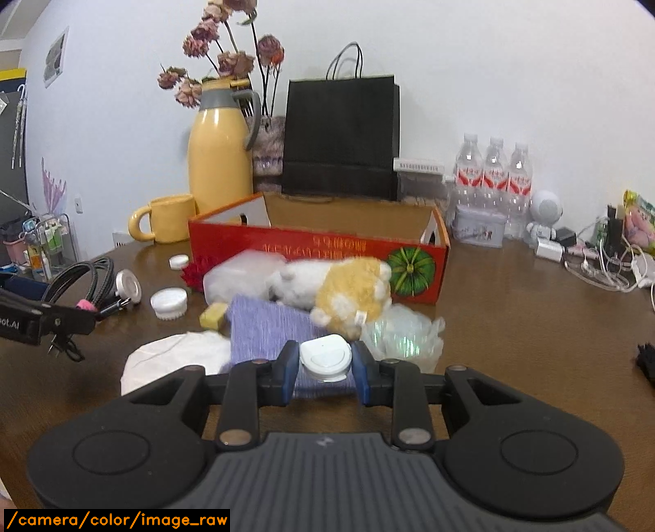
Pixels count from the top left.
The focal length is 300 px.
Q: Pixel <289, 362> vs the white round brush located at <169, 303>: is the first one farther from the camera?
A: No.
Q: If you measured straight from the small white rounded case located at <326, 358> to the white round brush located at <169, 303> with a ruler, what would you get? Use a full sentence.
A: The actual distance between the small white rounded case located at <326, 358> and the white round brush located at <169, 303> is close to 22 cm.
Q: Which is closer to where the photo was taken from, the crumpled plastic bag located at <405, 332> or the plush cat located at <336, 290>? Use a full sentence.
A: Between the crumpled plastic bag located at <405, 332> and the plush cat located at <336, 290>, the lens is nearest to the crumpled plastic bag.
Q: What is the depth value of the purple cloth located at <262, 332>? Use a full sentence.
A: Measured from the camera, the purple cloth located at <262, 332> is 24 cm away.
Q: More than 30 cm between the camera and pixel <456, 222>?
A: Yes.
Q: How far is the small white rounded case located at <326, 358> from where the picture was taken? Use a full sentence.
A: By my estimate, the small white rounded case located at <326, 358> is 14 cm from the camera.
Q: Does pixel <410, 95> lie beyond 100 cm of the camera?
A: No.
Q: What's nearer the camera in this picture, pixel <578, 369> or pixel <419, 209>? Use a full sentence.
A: Checking pixel <578, 369> against pixel <419, 209>, the one with less depth is pixel <578, 369>.
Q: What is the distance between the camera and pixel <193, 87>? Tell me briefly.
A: The camera depth at pixel <193, 87> is 55 cm.
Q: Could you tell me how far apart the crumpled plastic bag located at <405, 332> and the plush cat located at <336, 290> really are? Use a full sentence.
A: The distance of the crumpled plastic bag located at <405, 332> from the plush cat located at <336, 290> is about 7 cm.
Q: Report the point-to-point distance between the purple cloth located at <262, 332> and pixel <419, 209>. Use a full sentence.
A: The Euclidean distance from the purple cloth located at <262, 332> to pixel <419, 209> measures 37 cm.
